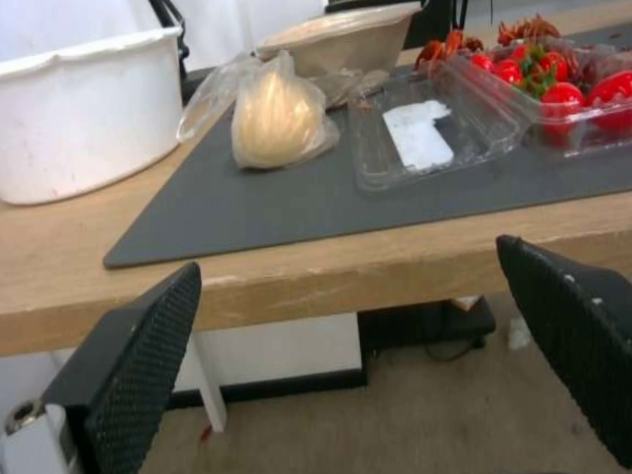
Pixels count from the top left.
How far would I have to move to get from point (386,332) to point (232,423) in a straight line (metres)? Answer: Around 0.530 m.
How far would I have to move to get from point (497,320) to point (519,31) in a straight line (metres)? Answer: Around 0.972 m.
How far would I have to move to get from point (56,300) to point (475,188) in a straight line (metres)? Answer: Around 0.255 m.
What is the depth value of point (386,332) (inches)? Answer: Around 46.7 in.
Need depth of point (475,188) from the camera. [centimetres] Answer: Around 21.5 cm.
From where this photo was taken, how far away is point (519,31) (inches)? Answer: Around 16.0 in.
